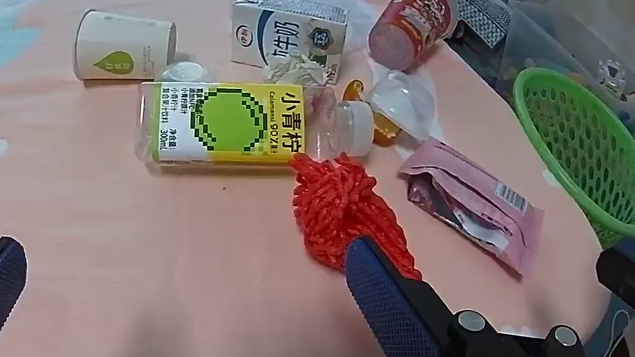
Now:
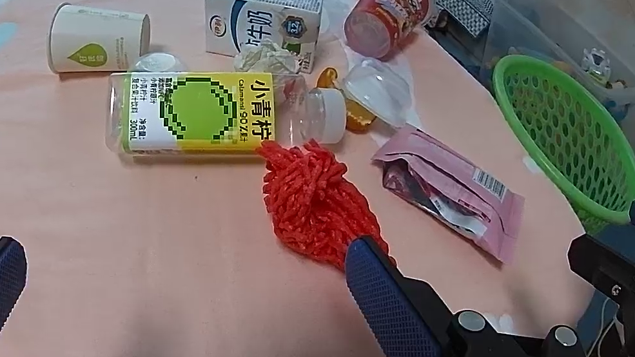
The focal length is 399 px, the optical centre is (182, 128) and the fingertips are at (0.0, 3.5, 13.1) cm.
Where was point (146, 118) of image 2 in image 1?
[176, 129]
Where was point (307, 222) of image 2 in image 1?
[337, 235]
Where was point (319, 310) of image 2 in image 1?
[348, 322]
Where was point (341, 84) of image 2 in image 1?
[367, 96]
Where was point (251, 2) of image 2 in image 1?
[278, 12]
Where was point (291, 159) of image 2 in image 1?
[323, 172]
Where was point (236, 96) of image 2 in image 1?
[267, 108]
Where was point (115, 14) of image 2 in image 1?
[142, 21]
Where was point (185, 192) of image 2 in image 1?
[214, 203]
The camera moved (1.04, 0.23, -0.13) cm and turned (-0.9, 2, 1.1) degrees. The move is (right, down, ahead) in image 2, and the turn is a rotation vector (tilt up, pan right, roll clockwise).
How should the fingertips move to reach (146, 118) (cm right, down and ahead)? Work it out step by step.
Same point in image 1: (176, 129)
Lens distortion: small
With the camera's turn undone = (176, 129) rotated by (0.9, -2, -1.1) degrees = (162, 123)
Parallax in x = 162 - 146 = 16 px
Pixels from centre = 162 - 182 = -20 px
Depth = (focal length × move right - pixels from centre × move ahead) / parallax = (399 × 1.04 - (-20) × (-0.13)) / 16 = (414.96 - 2.6) / 16 = 412.36 / 16 = 25.8 cm
Right of the camera = (x - centre x) × depth / focal length = (146 - 182) × 25.8 / 399 = -2.3 cm
Down from the camera = (y - centre y) × depth / focal length = (118 - 128) × 25.8 / 399 = -0.6 cm
From the fingertips = (right, down, depth) - fingertips = (-2.3, -0.6, 25.8) - (0.0, 3.5, 13.1) = (-2.3, -4.1, 12.7) cm
Would the fingertips close on that exact spot? no
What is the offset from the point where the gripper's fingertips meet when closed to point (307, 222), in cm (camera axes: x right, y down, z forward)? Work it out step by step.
Same point in image 1: (337, 235)
Lens distortion: too large to triangulate
Depth ≈ 20.3 cm
Right of the camera ≈ 6.7 cm
Down from the camera ≈ 5.1 cm
From the fingertips = (right, down, depth) - fingertips = (6.7, 5.1, 20.3) - (0.0, 3.5, 13.1) = (6.7, 1.6, 7.2) cm
Would the fingertips close on that exact spot? no
